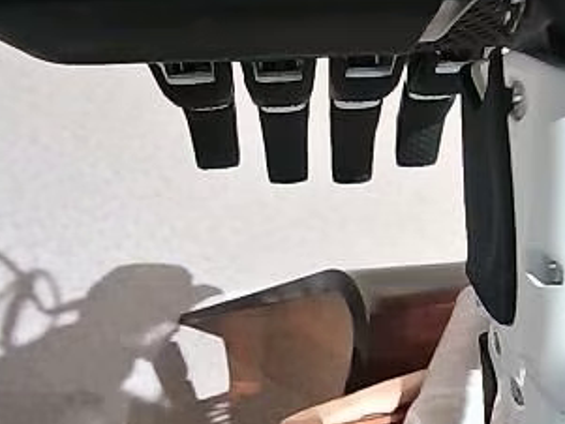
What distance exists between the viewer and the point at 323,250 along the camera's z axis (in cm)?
63.2

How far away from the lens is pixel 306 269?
2.022 ft

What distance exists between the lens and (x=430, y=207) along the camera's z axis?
0.700 meters

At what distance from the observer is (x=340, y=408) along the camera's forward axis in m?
0.221

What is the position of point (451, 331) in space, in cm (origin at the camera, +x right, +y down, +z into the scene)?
(6.4, 4.5, 22.5)

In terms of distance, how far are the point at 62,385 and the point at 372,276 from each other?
13.51 inches

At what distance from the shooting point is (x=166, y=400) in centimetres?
52.3

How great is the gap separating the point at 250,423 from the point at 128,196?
238mm

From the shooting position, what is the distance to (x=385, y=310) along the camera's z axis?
24.1 centimetres

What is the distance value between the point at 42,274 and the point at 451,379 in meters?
0.414

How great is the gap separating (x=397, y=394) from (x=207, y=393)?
340 millimetres

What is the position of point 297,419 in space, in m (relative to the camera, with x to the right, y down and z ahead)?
(0.006, 0.074, 0.217)

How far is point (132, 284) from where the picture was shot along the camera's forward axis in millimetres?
552

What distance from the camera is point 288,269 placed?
2.002ft

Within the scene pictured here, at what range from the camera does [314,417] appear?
21.7 cm

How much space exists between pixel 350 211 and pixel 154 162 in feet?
0.698

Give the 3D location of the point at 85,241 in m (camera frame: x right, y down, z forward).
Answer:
(-0.175, 0.026, 0.552)

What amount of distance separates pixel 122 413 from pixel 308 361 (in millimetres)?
173
